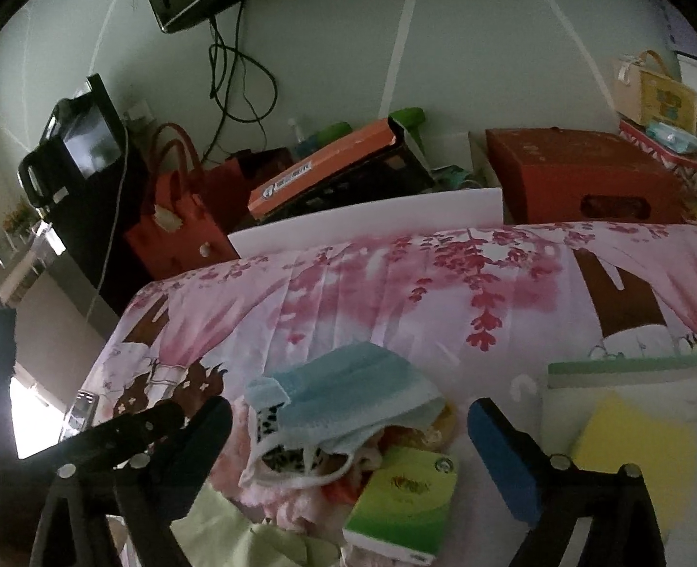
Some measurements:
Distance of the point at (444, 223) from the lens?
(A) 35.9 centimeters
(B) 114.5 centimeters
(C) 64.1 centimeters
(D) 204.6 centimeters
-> A
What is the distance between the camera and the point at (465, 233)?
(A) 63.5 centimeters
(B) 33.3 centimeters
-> B
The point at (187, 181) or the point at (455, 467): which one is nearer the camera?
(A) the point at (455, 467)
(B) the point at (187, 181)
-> A
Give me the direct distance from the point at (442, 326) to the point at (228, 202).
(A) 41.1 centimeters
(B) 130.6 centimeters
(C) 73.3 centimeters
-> A
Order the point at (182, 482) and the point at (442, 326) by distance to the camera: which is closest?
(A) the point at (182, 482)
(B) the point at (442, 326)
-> A
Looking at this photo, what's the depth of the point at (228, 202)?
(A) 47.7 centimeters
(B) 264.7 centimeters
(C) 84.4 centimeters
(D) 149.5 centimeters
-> A
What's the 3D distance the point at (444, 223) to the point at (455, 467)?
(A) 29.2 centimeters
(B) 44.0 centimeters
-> A
